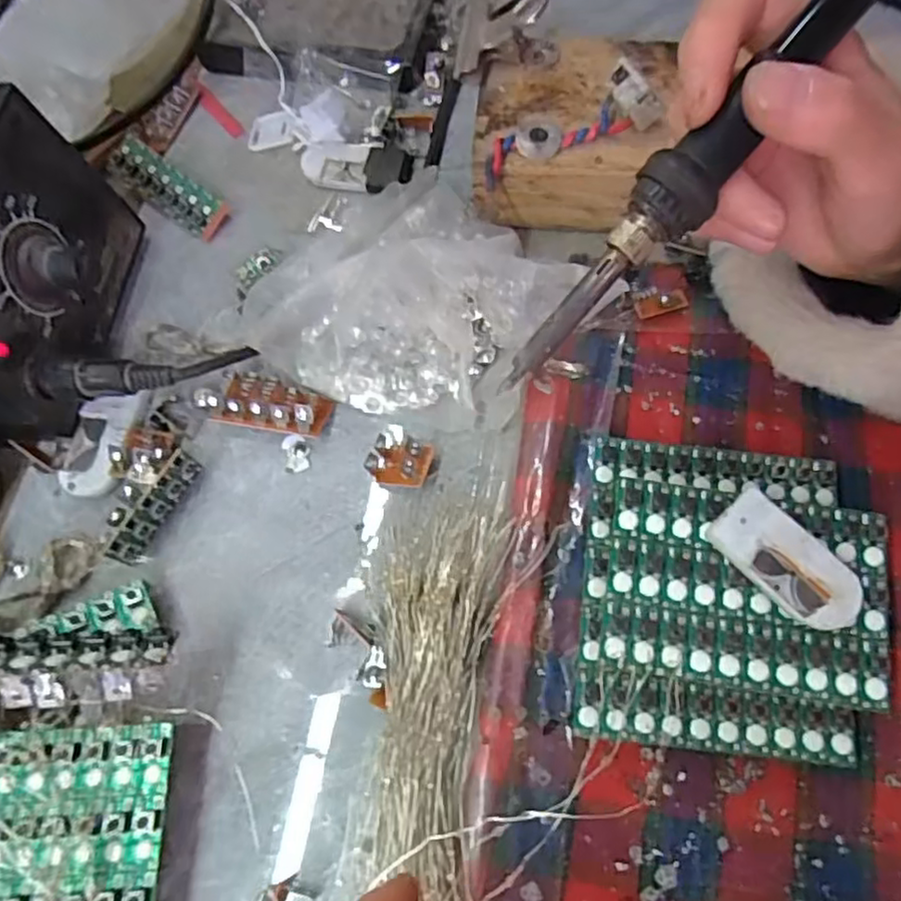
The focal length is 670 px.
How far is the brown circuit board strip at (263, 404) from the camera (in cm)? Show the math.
Edge pixels: (196, 390), (333, 416)
True size ≈ 5.9 cm
Size in pixels = sqrt((333 - 196)^2 + (416 - 390)^2) = 139 px
Distance from the camera = focal length * true size / size in pixels = 670 * 5.9 / 139 = 28.4 cm
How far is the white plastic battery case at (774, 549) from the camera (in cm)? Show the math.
Edge pixels: (728, 506), (854, 625)
True size ≈ 5.8 cm
Size in pixels = sqrt((854 - 728)^2 + (625 - 506)^2) = 173 px
Distance from the camera = focal length * true size / size in pixels = 670 * 5.8 / 173 = 22.5 cm
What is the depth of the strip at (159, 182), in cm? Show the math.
Edge pixels: (110, 151), (219, 232)
True size ≈ 6.6 cm
Size in pixels = sqrt((219 - 110)^2 + (232 - 151)^2) = 136 px
Distance from the camera = focal length * true size / size in pixels = 670 * 6.6 / 136 = 32.5 cm
